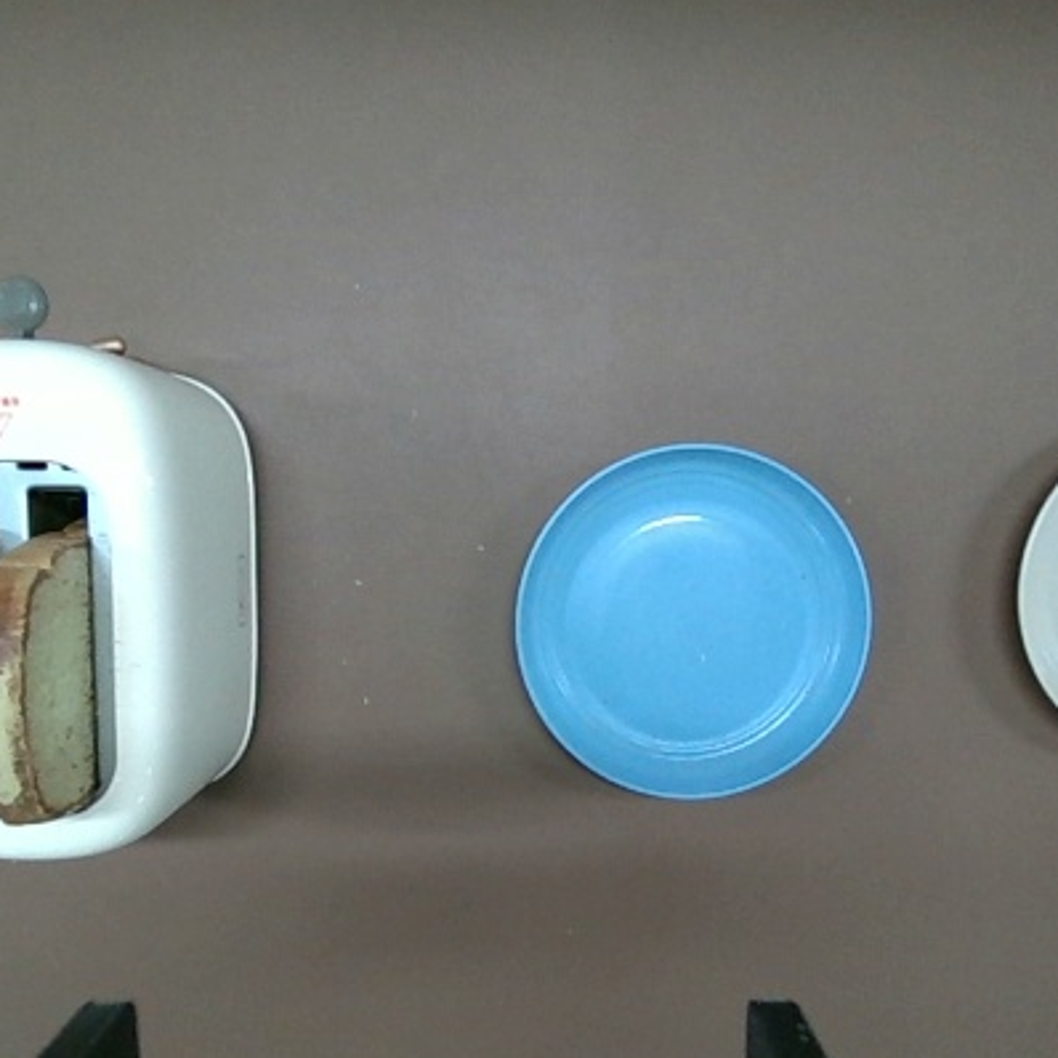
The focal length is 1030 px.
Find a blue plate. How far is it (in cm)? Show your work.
Location: (695, 623)
Opposite edges: (567, 748), (821, 494)
Size in the image = √((821 − 567)² + (748 − 494)²) = 359 px
Physical size ≈ 20.0 cm
Distance = focal length × physical size / size in the image = 1030 × 20.0 / 359 = 57.4 cm
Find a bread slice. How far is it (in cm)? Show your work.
Location: (33, 623)
Opposite edges: (28, 542), (38, 819)
Size in the image = √((38 − 28)² + (819 − 542)²) = 277 px
Physical size ≈ 10.6 cm
Distance = focal length × physical size / size in the image = 1030 × 10.6 / 277 = 39.4 cm
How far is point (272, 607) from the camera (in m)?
0.595
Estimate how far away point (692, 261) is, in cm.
57.5
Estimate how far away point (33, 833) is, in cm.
44.3
